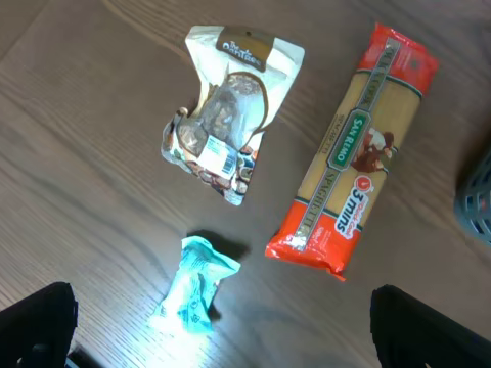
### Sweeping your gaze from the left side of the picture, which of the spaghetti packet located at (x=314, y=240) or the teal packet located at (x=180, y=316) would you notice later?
the spaghetti packet

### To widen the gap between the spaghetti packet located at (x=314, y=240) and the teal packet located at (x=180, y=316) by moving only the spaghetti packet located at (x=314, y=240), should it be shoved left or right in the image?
right

